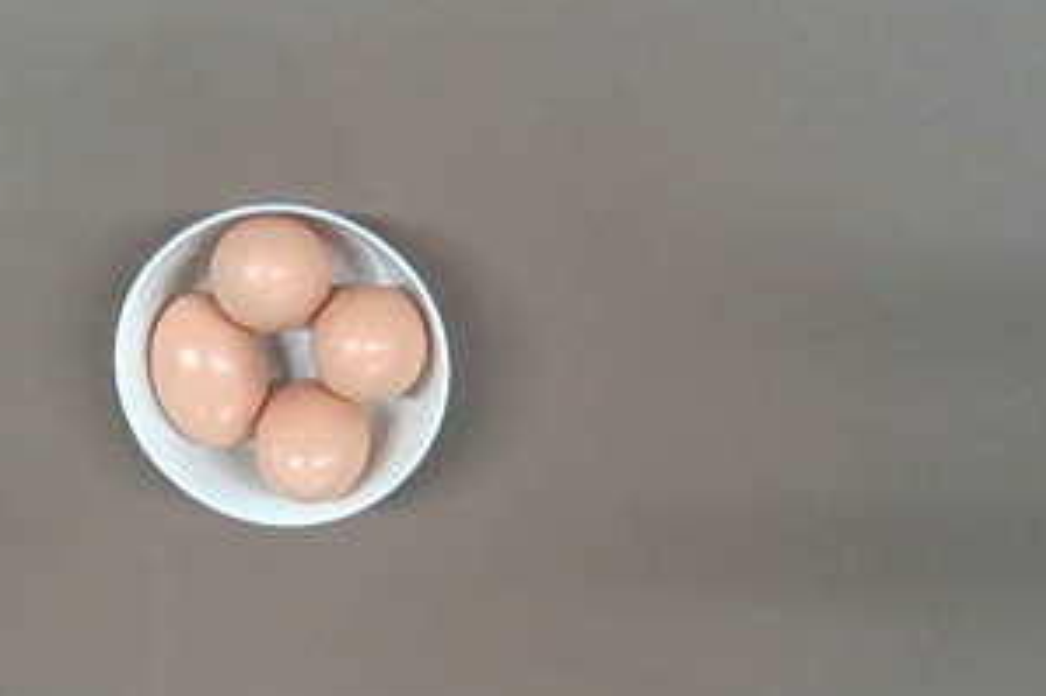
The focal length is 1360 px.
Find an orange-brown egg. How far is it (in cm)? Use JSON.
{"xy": [313, 435], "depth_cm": 48.3}
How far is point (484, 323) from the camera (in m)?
0.52
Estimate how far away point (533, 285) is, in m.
0.51
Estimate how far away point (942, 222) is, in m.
0.50
